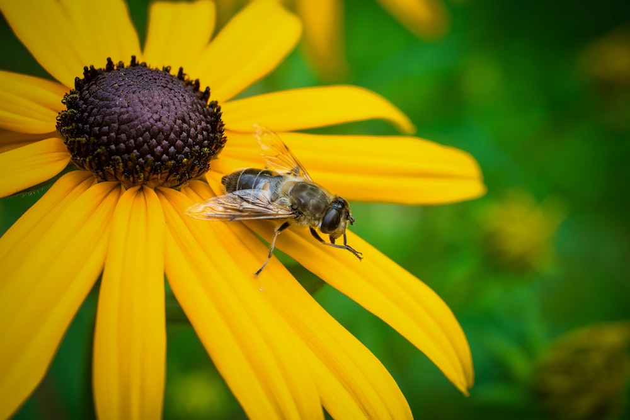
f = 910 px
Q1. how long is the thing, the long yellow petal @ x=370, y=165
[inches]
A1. about 1.1 inches

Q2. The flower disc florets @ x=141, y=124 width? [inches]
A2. about 0.6 inches

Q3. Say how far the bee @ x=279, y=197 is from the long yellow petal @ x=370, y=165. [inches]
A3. about 0.4 inches

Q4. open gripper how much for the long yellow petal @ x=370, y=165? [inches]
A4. about 0.3 inches

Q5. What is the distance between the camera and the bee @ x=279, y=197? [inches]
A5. about 3.7 inches

